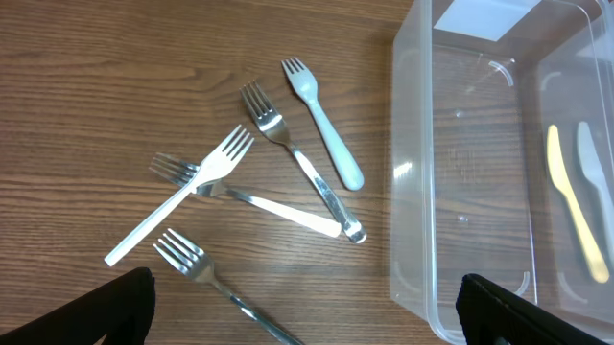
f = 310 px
(1) how far from the translucent white plastic utensil at pixel (587, 152) are the gripper tips right now
Solution: 35.0 centimetres
(2) what's the in-plane offset to the white plastic fork at pixel (301, 78) from the tool tip's line
Solution: 0.7 centimetres to the left, 1.8 centimetres up
(3) how far forward along the gripper's pointing direction is the white plastic fork at pixel (301, 78) relative to the finger tips
Solution: 26.7 centimetres
(4) How much farther forward along the gripper's pointing direction is the metal fork at pixel (267, 118) than the fingertips?
Solution: 23.6 centimetres
(5) Based on this wrist cam shot, is the metal fork at pixel (267, 118) left of where the TCP is now?
Solution: Yes
